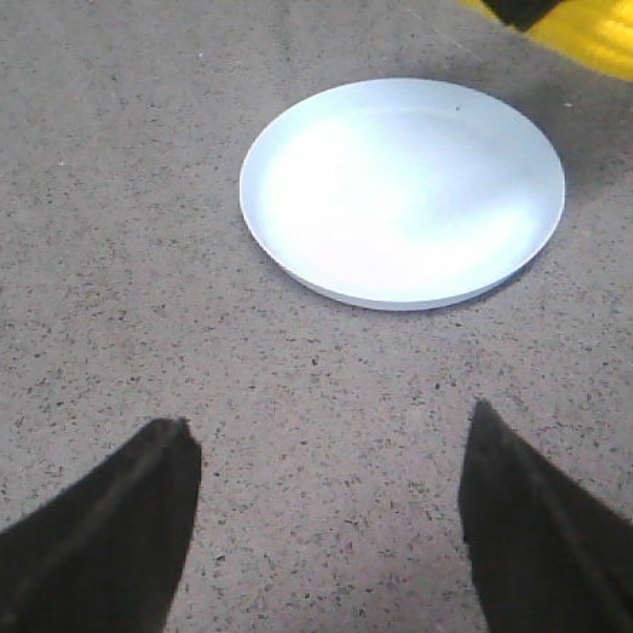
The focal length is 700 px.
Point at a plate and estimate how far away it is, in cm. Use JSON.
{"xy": [401, 193], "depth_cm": 41.6}
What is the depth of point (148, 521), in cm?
9.9
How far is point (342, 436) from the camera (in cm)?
32.4
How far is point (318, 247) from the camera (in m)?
0.391
